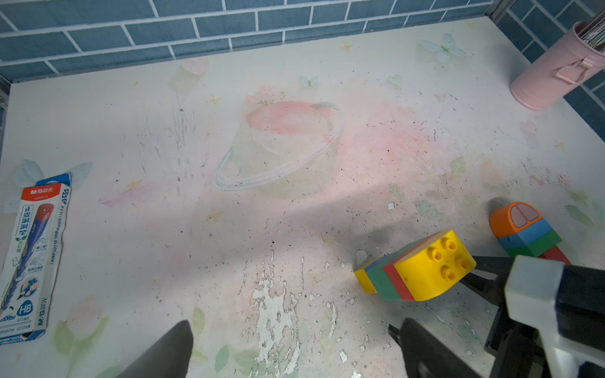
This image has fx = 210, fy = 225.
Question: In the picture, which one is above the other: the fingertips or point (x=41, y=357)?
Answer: the fingertips

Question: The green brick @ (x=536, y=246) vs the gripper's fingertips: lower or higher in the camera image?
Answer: higher

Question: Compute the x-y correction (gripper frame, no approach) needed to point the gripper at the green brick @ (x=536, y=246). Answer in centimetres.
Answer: 36.1 cm right and 10.9 cm down

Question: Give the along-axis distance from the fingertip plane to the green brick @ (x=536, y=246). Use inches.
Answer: 7.6 in

